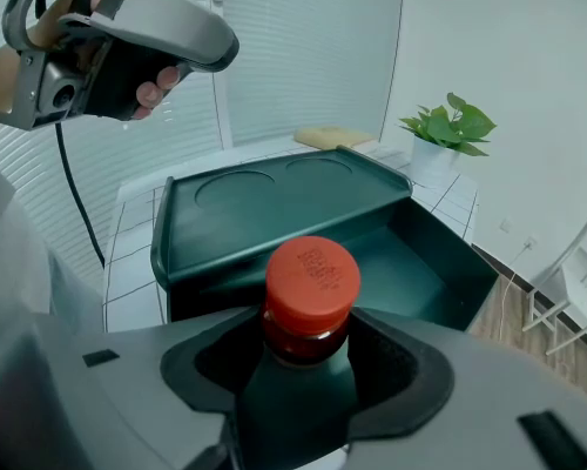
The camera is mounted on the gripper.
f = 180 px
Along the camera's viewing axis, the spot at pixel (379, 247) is 20.0 cm out.
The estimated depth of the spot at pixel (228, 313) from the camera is 8.2 cm.
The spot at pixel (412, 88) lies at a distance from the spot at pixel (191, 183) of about 139.8 cm.
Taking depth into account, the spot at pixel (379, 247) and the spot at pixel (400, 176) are 8.7 cm apart.
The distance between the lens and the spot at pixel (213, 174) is 19.5 cm.
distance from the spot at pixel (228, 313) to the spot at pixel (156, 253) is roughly 6.0 cm
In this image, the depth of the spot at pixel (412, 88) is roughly 79.1 cm.
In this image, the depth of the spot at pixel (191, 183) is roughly 17.9 cm.
